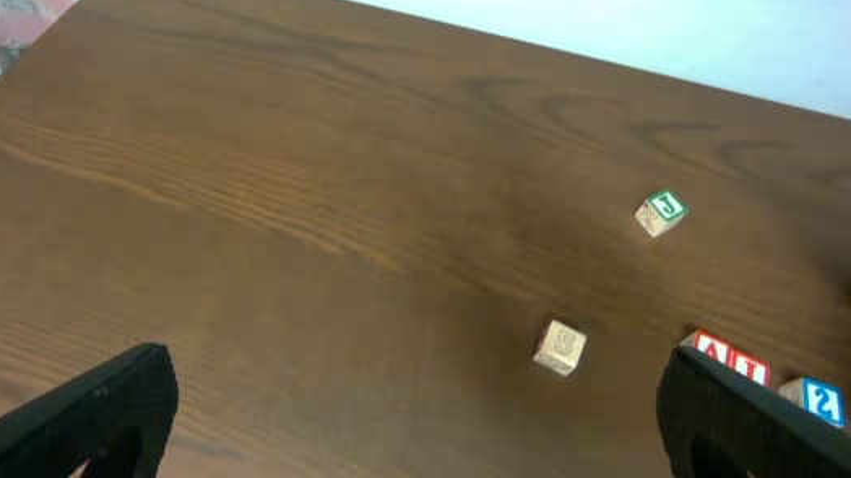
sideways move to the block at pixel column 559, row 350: 118 mm to the right
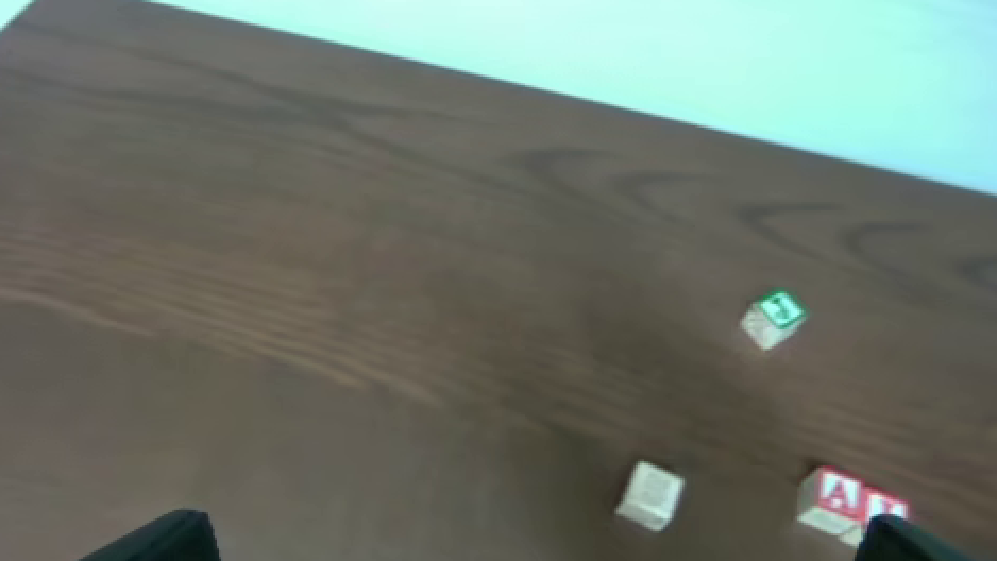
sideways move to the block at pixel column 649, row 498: 75 mm to the right
